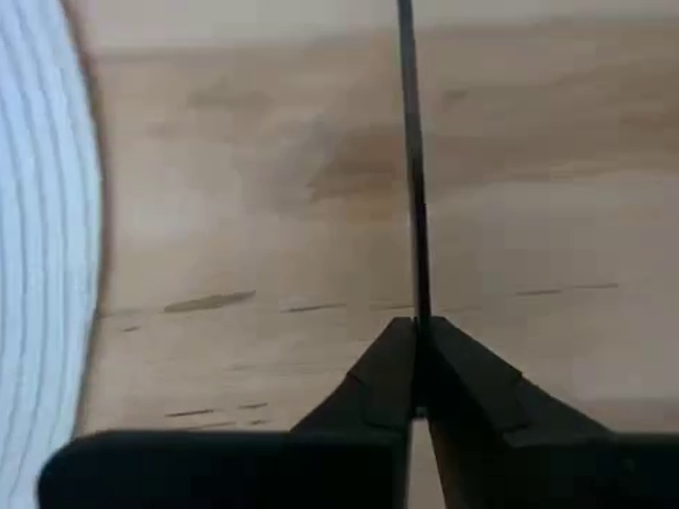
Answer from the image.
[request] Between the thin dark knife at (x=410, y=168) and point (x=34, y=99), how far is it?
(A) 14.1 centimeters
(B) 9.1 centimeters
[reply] (B) 9.1 centimeters
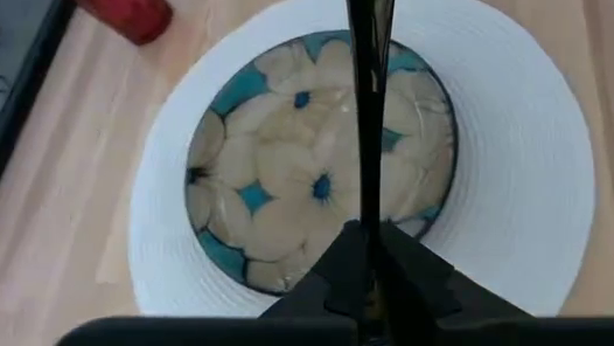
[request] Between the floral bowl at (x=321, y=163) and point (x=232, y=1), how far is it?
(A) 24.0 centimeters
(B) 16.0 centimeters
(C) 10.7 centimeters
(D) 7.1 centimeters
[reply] (A) 24.0 centimeters
